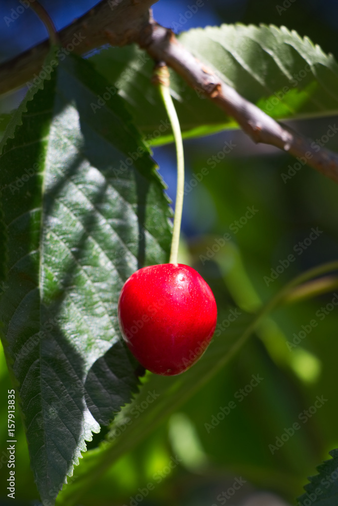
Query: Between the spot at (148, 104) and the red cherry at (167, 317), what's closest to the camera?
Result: the red cherry at (167, 317)
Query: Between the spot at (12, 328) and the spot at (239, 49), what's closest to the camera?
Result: the spot at (12, 328)
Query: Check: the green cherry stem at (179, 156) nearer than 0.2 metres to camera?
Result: yes
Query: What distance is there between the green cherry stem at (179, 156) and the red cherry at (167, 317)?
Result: 0.035 metres
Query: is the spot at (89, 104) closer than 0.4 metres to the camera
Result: yes
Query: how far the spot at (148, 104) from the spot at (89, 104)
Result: 0.033 metres
